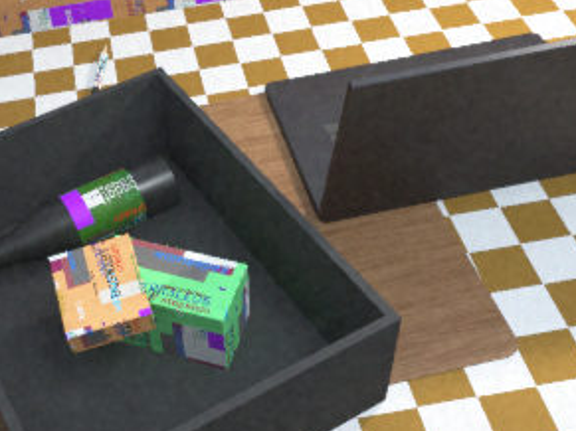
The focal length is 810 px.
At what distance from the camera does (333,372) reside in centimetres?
63.4

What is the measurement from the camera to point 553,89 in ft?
2.511

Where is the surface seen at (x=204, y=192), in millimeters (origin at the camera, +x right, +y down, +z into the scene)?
(-91, -25, 888)

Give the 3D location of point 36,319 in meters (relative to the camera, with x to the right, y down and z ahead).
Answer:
(-0.248, 0.102, 0.779)

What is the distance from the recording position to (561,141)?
2.806 ft

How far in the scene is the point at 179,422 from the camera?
70.2 centimetres

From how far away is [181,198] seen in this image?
2.947 ft

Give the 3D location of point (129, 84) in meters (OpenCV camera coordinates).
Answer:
(-0.165, -0.138, 0.850)

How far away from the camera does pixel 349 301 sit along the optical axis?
687 millimetres

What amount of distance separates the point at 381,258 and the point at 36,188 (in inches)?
14.63

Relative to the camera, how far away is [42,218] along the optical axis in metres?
0.796

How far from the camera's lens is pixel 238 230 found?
84.6cm

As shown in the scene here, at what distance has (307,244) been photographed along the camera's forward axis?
0.712 m
